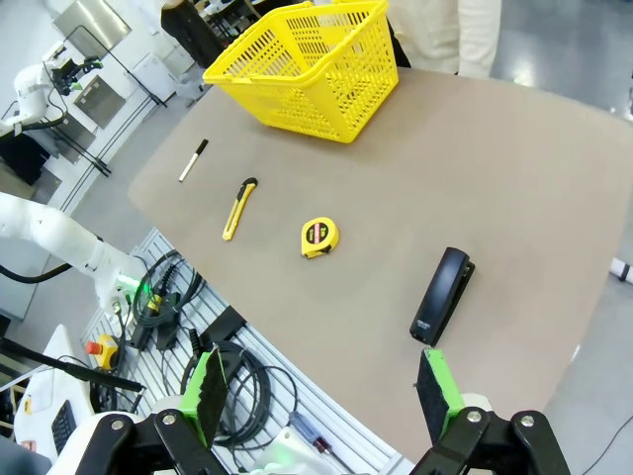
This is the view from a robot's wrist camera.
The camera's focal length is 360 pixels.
Input: The spot at pixel 136,219 closer than the spot at pixel 480,334?
Output: no
Input: Guess how far the spot at pixel 581,16 is from the lens.
Output: 165.3 cm
Input: I'd like to know the distance between the spot at pixel 581,16 and the spot at pixel 99,353.
Output: 325.6 cm
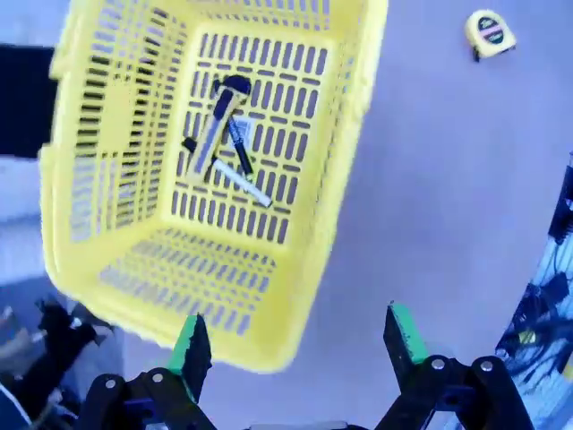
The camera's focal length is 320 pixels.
Input: Guess how far the spot at pixel 266,250 is from the lens.
Output: 41.2 cm
Input: I'd like to know the distance between the spot at pixel 149,361 and the spot at pixel 161,189.
Output: 31.7 cm
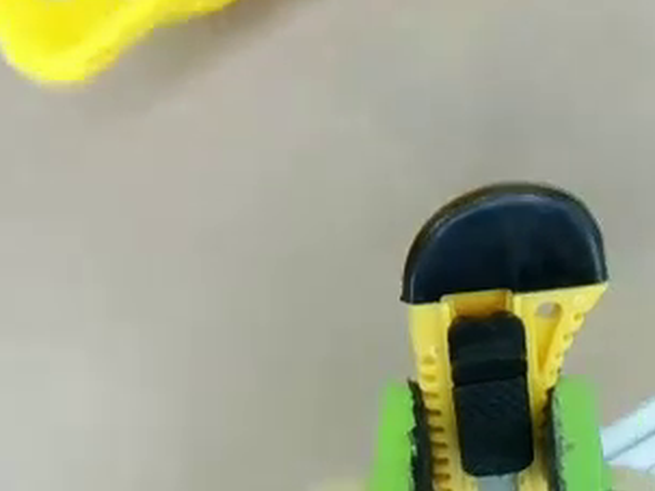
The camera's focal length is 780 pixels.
Input: Guess how far the spot at pixel 61,418 is from the lens.
Output: 54.7 cm
Input: I'd like to know the distance between the spot at pixel 444,100 and the spot at pixel 61,418.
Output: 35.4 cm
